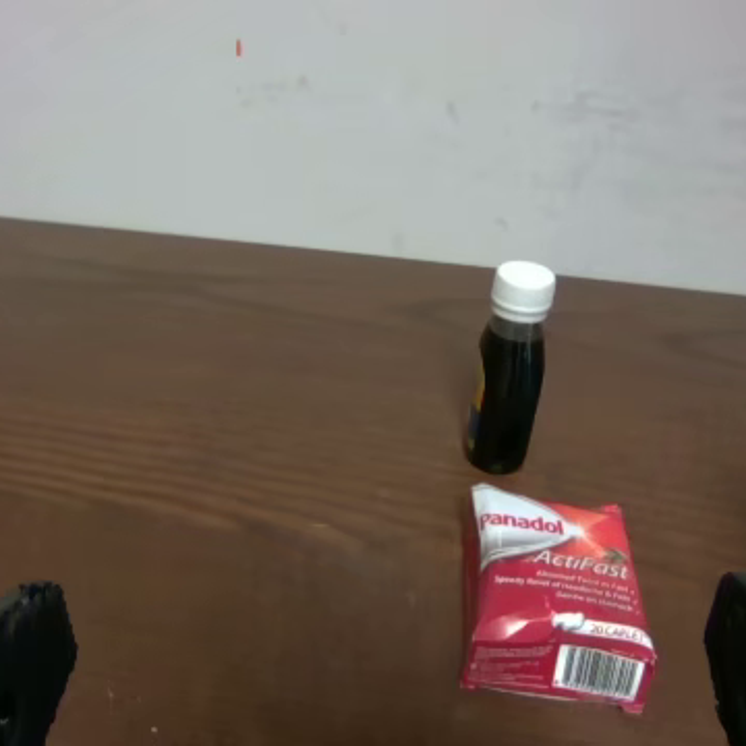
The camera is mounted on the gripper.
Once the picture is rotated 180 degrees, which would have the larger top-origin y pixel value, the packet seen at (x=560, y=645) or the bottle seen at (x=504, y=405)? Format: JSON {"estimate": "the bottle"}
Were the white cap seen at (x=523, y=280) moved across to the gripper's other side, would it appear right of the gripper in the image? Format: JSON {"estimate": "no"}
If the gripper must move toward the bottle seen at (x=504, y=405), should it shift left or right in the camera image? Format: JSON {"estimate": "right"}
